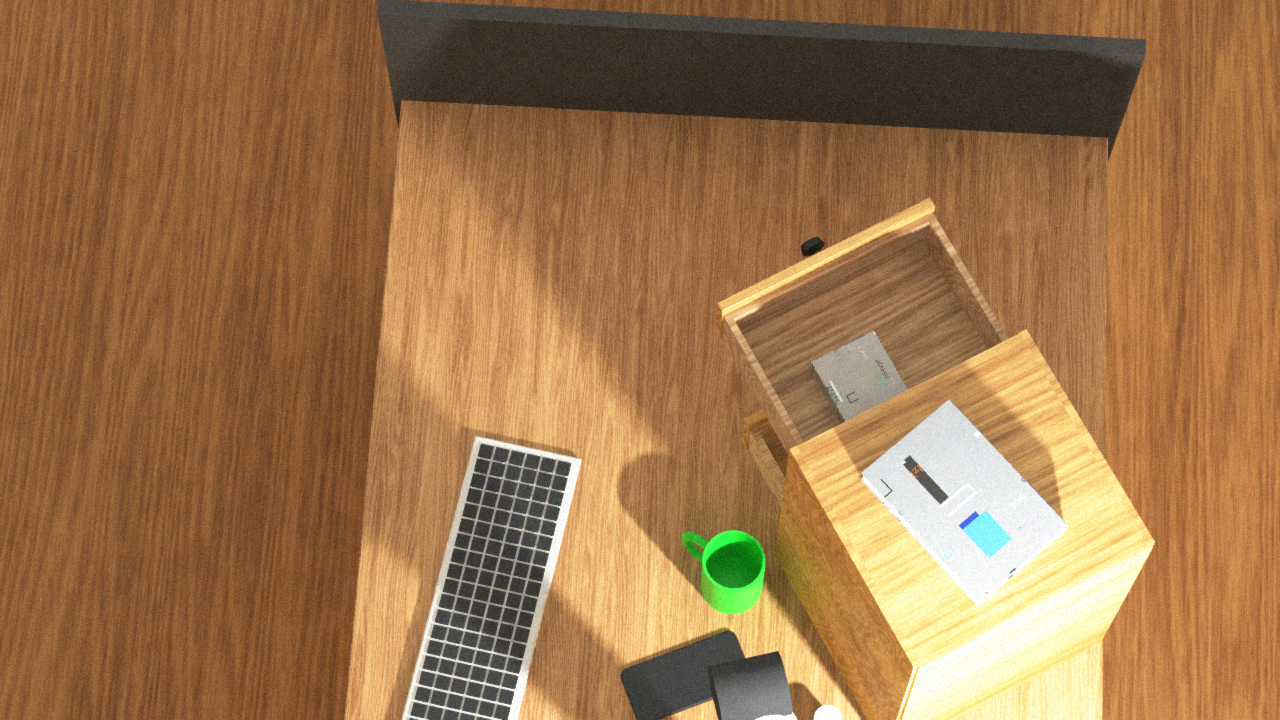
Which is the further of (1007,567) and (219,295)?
(219,295)

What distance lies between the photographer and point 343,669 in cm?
433.1

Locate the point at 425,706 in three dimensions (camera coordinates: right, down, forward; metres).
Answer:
(-0.248, 0.401, 3.645)

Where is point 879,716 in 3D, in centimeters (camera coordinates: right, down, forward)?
(27.2, 40.5, 357.3)

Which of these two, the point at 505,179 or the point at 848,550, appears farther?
the point at 505,179

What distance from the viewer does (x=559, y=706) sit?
3662mm

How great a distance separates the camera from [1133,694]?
14.165ft

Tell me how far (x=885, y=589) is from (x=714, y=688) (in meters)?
0.214

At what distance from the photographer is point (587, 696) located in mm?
3666

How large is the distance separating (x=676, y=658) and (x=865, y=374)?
453 millimetres

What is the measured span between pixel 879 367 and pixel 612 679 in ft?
1.710

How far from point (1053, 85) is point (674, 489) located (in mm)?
663

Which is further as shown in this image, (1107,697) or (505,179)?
(1107,697)

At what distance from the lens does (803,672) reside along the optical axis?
3.675 metres

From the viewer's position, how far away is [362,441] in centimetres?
444.1

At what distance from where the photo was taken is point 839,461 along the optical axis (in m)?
3.335

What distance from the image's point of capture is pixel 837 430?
3347mm
